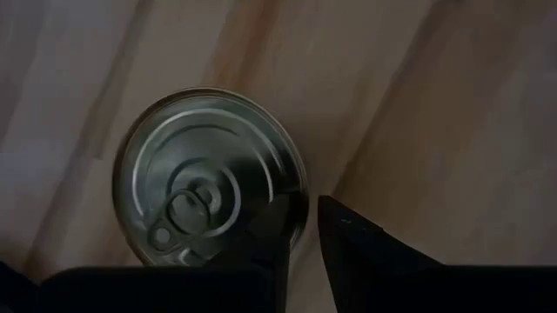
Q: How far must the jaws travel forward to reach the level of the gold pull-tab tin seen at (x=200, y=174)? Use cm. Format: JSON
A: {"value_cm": 0.5}
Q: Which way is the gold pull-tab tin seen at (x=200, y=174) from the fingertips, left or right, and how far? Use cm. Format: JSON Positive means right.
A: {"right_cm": -4.2}
